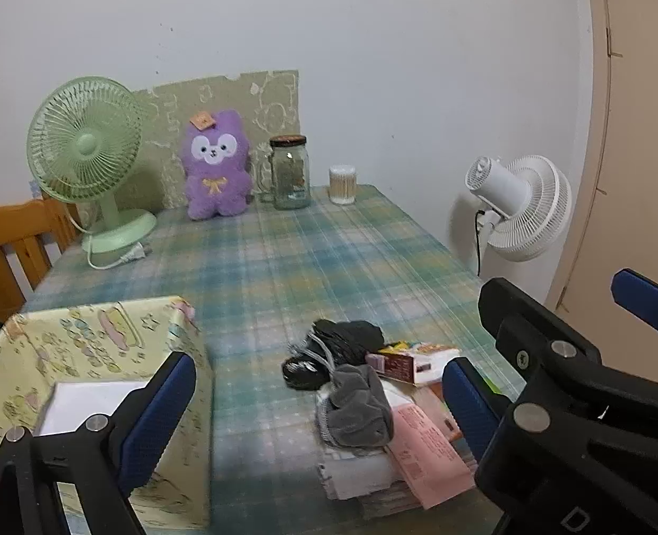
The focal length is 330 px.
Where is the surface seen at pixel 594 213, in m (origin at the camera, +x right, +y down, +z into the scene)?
(0.992, -0.198, 0.906)

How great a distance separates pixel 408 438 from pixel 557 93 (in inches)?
45.86

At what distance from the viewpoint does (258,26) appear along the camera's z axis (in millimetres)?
538

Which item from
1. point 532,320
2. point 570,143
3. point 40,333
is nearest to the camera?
point 532,320

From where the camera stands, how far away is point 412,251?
0.492 meters

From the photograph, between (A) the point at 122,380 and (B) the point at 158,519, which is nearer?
(B) the point at 158,519

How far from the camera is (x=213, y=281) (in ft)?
1.412

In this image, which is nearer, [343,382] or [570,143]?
[343,382]

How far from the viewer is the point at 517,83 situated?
74.0cm

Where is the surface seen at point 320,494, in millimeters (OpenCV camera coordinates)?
(-4, 164, 195)

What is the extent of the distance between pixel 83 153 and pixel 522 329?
1.875 feet

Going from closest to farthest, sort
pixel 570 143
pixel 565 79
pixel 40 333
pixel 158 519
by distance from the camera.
pixel 158 519
pixel 40 333
pixel 565 79
pixel 570 143

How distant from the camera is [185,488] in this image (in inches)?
5.63

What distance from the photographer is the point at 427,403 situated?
229mm

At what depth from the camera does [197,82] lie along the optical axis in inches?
22.31

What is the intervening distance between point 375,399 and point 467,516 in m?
0.122

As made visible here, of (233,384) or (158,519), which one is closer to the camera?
(158,519)

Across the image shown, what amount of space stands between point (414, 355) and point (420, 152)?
683 mm

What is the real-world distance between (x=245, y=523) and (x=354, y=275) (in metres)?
0.329

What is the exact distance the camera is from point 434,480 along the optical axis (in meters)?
0.165

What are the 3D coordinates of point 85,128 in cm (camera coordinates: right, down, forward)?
(-38.4, -22.1, 37.5)

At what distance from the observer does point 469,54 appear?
26.38 inches

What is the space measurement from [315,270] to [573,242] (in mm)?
1153
